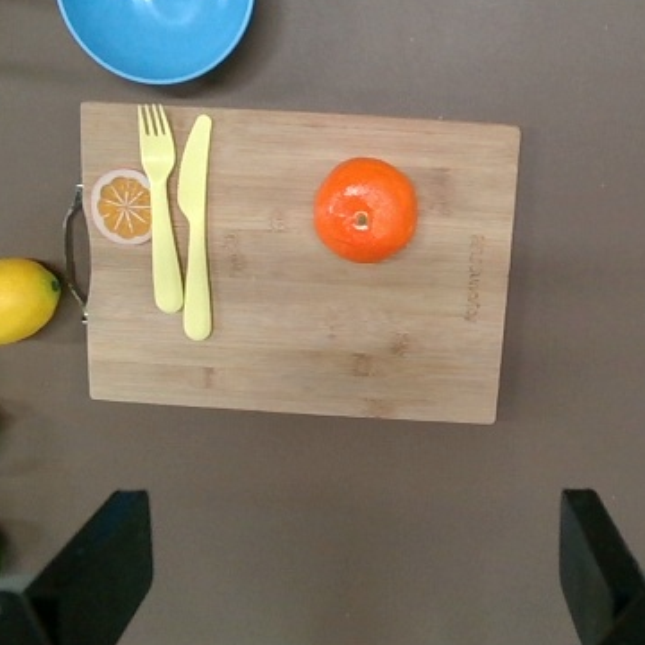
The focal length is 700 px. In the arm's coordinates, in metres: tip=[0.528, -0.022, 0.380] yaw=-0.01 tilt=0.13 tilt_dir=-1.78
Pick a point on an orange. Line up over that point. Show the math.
Orange: at (366, 212)
Spot straight below the gripper: (398, 231)
Offset right in the picture ≈ -0.021 m
Offset up in the picture ≈ 0.014 m
Picture right, in the arm's axes = (cos(yaw), sin(yaw)) = (cos(-0.01), sin(-0.01)) = (1.000, -0.010)
Picture up, in the arm's axes = (-sin(yaw), cos(yaw)) = (0.010, 1.000)
Move = offset right * picture right + offset up * picture up = -0.021 * (1.000, -0.010) + 0.014 * (0.010, 1.000) = (-0.021, 0.014) m
Goal = tip + move = (0.528, -0.022) + (-0.021, 0.014) = (0.507, -0.008) m
Length of the move = sqrt((-0.021)^2 + 0.014^2) = 0.025 m
Lined up before moving (within 0.02 m)? 0.025 >= 0.02, so no
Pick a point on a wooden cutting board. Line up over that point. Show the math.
Wooden cutting board: at (318, 334)
Spot straight below the gripper: (398, 231)
Offset right in the picture ≈ -0.067 m
Offset up in the picture ≈ -0.093 m
Picture right, in the arm's axes = (cos(yaw), sin(yaw)) = (cos(-0.01), sin(-0.01)) = (1.000, -0.010)
Picture up, in the arm's axes = (-sin(yaw), cos(yaw)) = (0.010, 1.000)
Move = offset right * picture right + offset up * picture up = -0.067 * (1.000, -0.010) + (-0.093) * (0.010, 1.000) = (-0.068, -0.092) m
Goal = tip + move = (0.528, -0.022) + (-0.068, -0.092) = (0.460, -0.114) m
Length of the move = sqrt((-0.068)^2 + (-0.092)^2) = 0.114 m
Lined up before moving (within 0.02 m)? 0.114 >= 0.02, so no
